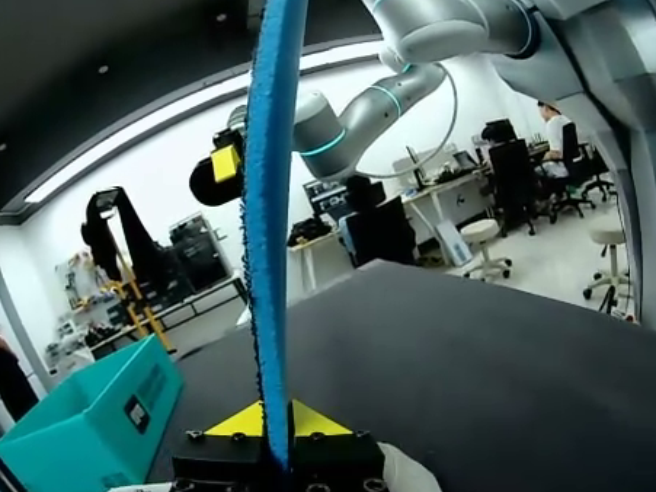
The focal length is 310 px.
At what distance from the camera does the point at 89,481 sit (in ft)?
0.797

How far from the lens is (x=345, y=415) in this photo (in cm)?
33.8

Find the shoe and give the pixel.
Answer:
(413, 488)

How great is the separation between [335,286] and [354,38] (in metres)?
3.195

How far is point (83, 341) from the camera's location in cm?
227.2

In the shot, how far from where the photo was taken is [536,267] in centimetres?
204.5

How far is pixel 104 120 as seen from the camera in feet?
7.608

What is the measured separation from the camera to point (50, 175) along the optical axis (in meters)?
2.084

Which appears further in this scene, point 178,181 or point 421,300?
point 178,181

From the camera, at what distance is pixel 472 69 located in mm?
3812

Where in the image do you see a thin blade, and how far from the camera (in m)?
(271, 220), 0.065 m

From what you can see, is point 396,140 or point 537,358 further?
point 396,140

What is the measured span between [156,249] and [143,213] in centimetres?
90.3

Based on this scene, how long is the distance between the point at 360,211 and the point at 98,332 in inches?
106.95

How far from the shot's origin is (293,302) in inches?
37.13

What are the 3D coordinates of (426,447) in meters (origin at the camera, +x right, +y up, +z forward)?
(0.104, -0.188, 0.241)

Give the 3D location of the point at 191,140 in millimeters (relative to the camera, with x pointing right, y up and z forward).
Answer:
(-1398, 1167, 2910)

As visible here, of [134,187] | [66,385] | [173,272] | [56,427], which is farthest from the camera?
[134,187]

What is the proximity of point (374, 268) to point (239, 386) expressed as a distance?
1.885 ft
